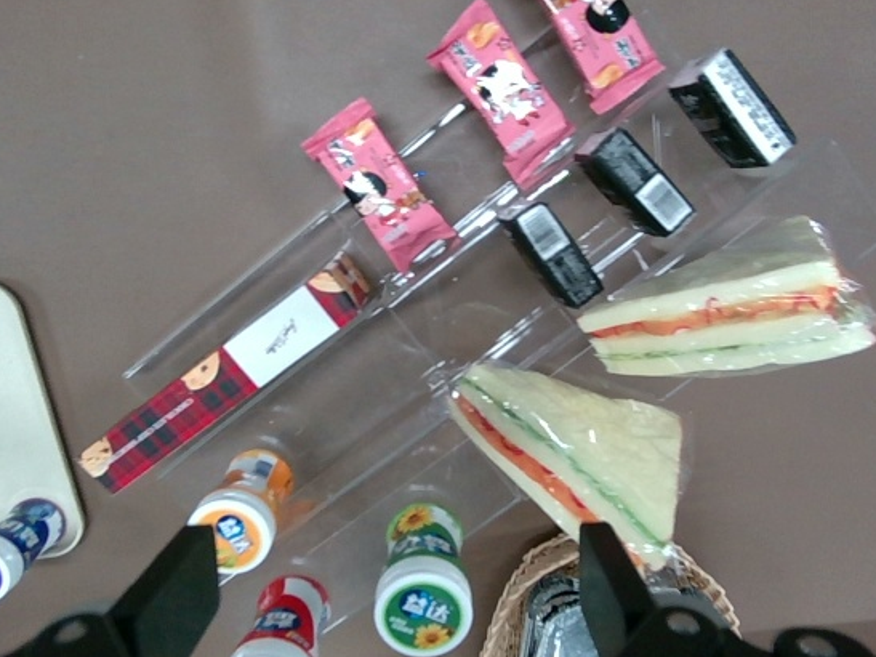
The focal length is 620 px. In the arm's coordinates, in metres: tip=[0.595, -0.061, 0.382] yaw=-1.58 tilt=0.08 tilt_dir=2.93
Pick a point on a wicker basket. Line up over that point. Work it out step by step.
Wicker basket: at (558, 555)
Where the gripper would land: (439, 288)
Gap right in the image ≈ 0.099 m
Gap up in the image ≈ -0.233 m
Image right, in the arm's axes = (cos(yaw), sin(yaw)) = (cos(-1.58), sin(-1.58)) = (-0.009, -1.000)
Image up, in the arm's axes = (-sin(yaw), cos(yaw)) = (1.000, -0.009)
Move = gap right × image right + gap up × image up = 0.099 × (-0.009, -1.000) + (-0.233) × (1.000, -0.009) = (-0.234, -0.097) m
Target = tip + move = (0.595, -0.061) + (-0.234, -0.097) = (0.361, -0.158) m
Distance to move = √((-0.234)² + (-0.097)²) = 0.253 m
Lined up already (within 0.02 m)? 0.253 ≥ 0.02, so no
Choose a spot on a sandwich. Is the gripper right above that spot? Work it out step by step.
Sandwich: at (764, 300)
Where the gripper would land: (439, 288)
Gap right in the image ≈ 0.166 m
Gap up in the image ≈ 0.027 m
Image right, in the arm's axes = (cos(yaw), sin(yaw)) = (cos(-1.58), sin(-1.58)) = (-0.009, -1.000)
Image up, in the arm's axes = (-sin(yaw), cos(yaw)) = (1.000, -0.009)
Move = gap right × image right + gap up × image up = 0.166 × (-0.009, -1.000) + 0.027 × (1.000, -0.009) = (0.026, -0.166) m
Target = tip + move = (0.595, -0.061) + (0.026, -0.166) = (0.621, -0.227) m
Distance to move = √(0.026² + (-0.166)²) = 0.168 m
Lined up (within 0.02 m)? 0.168 ≥ 0.02, so no
